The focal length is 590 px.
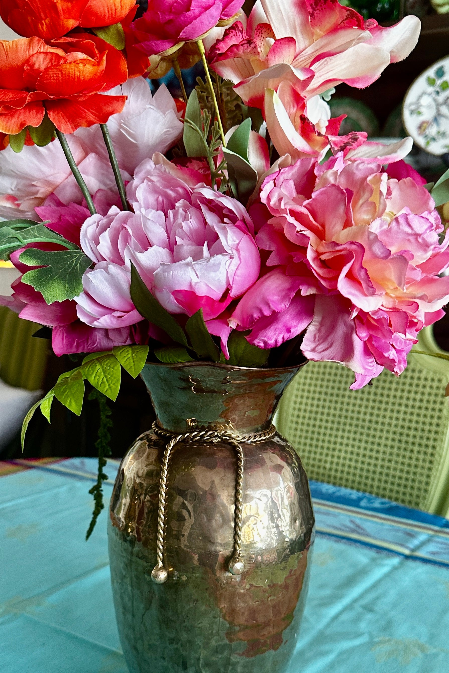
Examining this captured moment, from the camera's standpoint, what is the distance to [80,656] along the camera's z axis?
19.0 inches

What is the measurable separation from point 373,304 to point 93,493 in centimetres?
30

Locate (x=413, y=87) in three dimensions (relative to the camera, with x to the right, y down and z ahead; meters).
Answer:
(0.47, -0.62, 1.47)

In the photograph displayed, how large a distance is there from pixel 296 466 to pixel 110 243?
0.67ft

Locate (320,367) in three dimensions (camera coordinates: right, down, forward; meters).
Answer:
(0.19, 0.06, 1.16)

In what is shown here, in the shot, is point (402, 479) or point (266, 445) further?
point (402, 479)

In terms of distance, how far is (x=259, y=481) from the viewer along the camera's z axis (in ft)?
1.26

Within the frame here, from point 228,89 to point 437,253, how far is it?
0.18m

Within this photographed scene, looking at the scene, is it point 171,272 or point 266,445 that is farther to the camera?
point 266,445

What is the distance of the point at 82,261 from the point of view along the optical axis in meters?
0.34

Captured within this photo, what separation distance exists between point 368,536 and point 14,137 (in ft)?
2.07

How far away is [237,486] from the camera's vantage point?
0.37 m

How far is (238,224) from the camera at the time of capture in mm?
326

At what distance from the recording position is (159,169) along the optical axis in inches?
14.1

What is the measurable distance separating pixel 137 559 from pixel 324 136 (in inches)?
11.3

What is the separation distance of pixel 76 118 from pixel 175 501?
0.23 metres

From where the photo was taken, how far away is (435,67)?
4.80ft

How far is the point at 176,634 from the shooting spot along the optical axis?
0.37 meters

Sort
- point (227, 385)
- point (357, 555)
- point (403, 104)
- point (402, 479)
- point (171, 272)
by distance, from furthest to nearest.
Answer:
1. point (403, 104)
2. point (402, 479)
3. point (357, 555)
4. point (227, 385)
5. point (171, 272)

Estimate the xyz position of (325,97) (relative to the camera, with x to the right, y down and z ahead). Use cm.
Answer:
(7, -16, 40)

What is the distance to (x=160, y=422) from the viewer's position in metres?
0.41

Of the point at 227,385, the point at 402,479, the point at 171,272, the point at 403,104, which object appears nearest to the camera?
the point at 171,272

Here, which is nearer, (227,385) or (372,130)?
(227,385)
